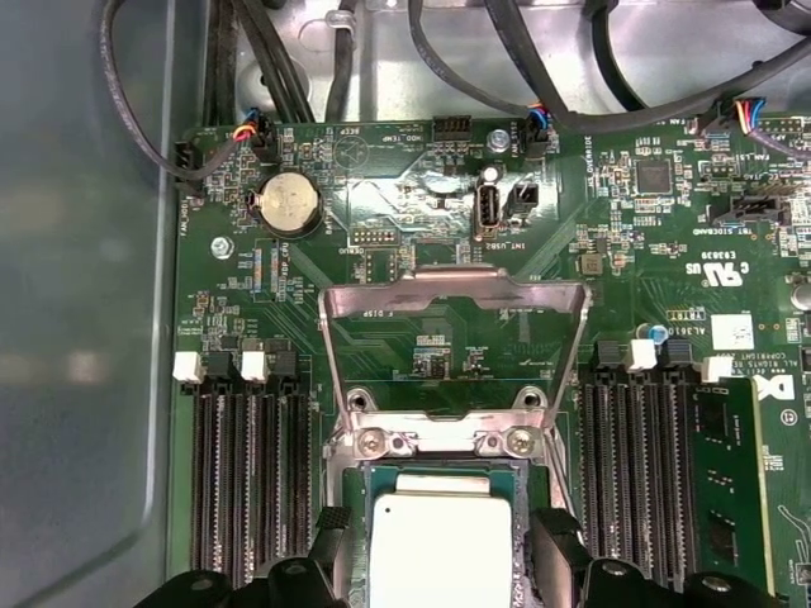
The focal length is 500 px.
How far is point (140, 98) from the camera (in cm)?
15.4
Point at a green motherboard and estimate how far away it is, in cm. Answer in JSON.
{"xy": [682, 227], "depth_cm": 16.7}
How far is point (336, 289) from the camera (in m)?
0.162
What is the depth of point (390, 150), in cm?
17.3
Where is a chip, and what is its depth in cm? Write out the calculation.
Pixel: (654, 180)
Endpoints: (636, 176), (670, 176)
Span in pixels = 670 − 636 = 34 px
Actual span ≈ 1.2 cm
Depth = focal length × actual span ÷ span in pixels = 500 × 1.2 ÷ 34 = 17.6 cm
